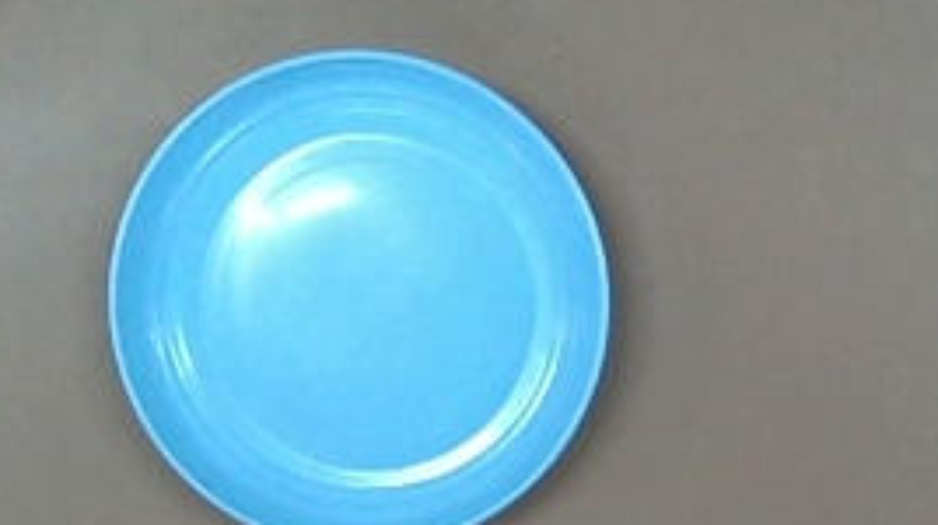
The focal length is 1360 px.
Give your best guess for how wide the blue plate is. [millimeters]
Approximately 199mm.

